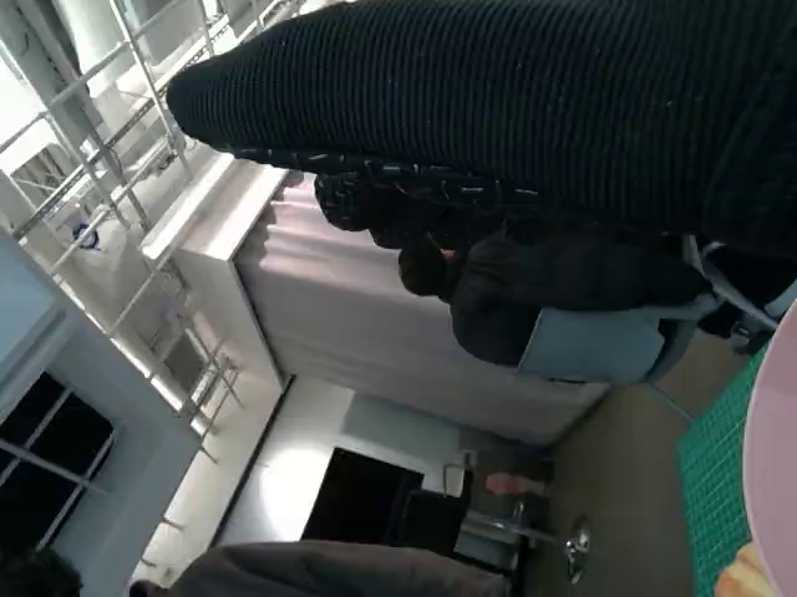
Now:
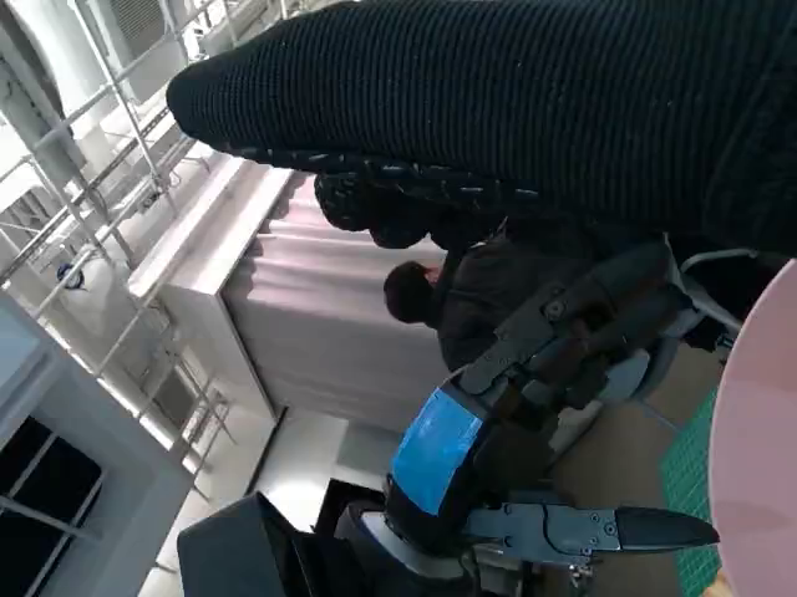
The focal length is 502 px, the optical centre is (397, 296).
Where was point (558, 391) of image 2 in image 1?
moved
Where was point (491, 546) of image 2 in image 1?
moved
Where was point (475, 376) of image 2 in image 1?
moved
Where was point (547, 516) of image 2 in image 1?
moved
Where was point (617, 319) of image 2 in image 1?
moved
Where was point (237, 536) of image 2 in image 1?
moved
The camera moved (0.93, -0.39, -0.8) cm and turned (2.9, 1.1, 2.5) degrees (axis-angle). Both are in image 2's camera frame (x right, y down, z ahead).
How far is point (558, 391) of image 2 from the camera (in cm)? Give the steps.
Same point in image 1: it moved, so can't triangulate
Depth ≈ 19.5 cm
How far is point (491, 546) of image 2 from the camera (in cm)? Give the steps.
Same point in image 1: it moved, so can't triangulate
Depth ≈ 20.1 cm
